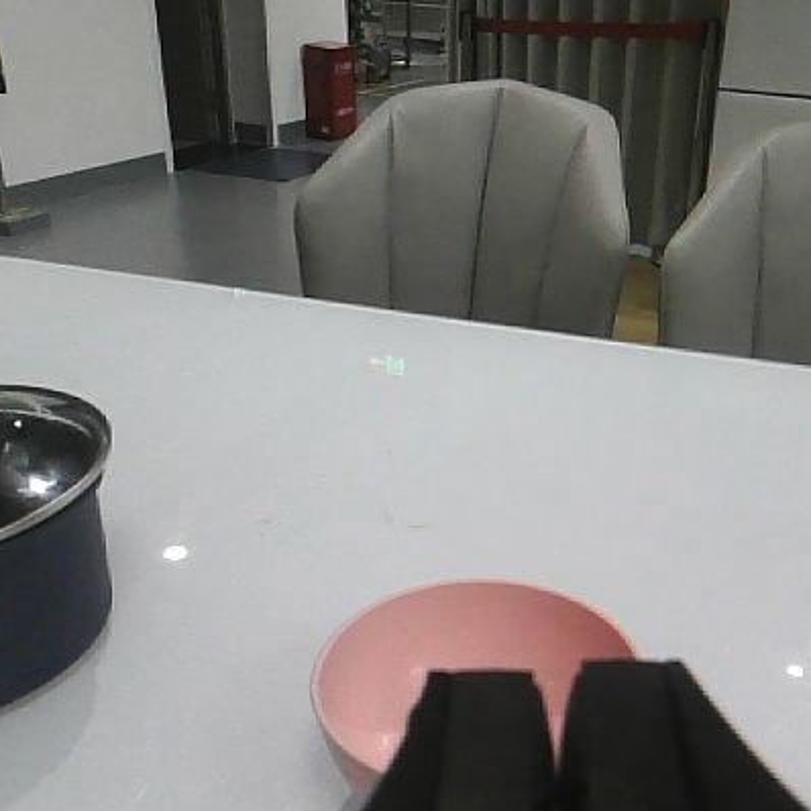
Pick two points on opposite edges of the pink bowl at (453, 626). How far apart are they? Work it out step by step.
Physical span ≈ 13.2 cm
Opposite edges: (314, 707), (621, 634)
Span in pixels = sqrt((621 - 314)^2 + (707 - 634)^2) = 316 px
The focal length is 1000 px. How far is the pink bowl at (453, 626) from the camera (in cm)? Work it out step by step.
Distance = focal length * physical span / span in pixels = 1000 * 13.2 / 316 = 41.8 cm
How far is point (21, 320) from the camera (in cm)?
92.1
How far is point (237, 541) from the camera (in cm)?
59.7
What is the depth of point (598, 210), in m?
1.312
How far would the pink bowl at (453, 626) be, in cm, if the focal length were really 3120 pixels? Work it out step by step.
Distance = focal length * physical span / span in pixels = 3120 * 13.2 / 316 = 130.3 cm
